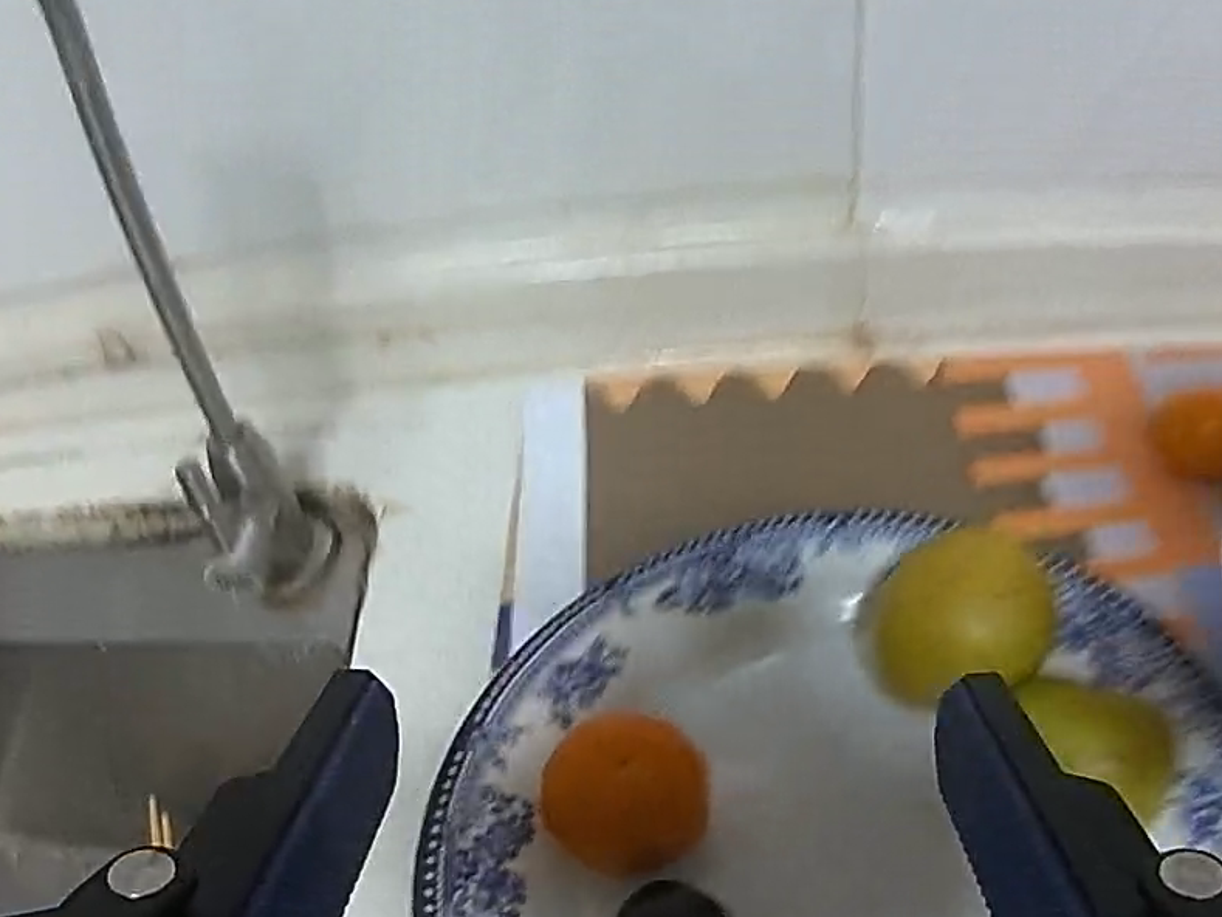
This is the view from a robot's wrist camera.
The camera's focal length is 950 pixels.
Operator: For a person standing opposite the camera and facing it, which side of the yellow fruit at (965, 601) is the small orange at (620, 783) on from their point of view, left or right?
Robot: right
Operator: Which side edge, right or left, would the yellow fruit at (965, 601) leave the frame through if it took the shortest horizontal path out?
Robot: right
Operator: Treating the image as a 2D array with row 0 at the bottom, is the small orange at (620, 783) in a higher-numbered row than the yellow fruit at (965, 601)?
Robot: no
